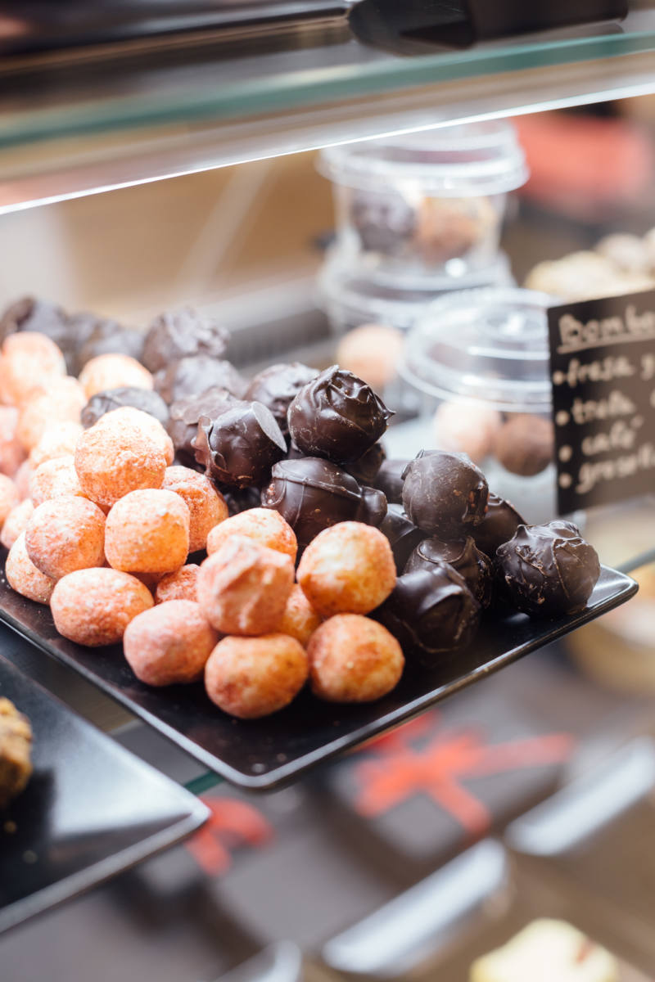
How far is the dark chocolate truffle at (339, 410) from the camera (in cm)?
49.8
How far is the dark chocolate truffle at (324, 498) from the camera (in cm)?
49.8
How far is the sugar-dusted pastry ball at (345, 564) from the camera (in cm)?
48.0
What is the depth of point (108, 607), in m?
0.487
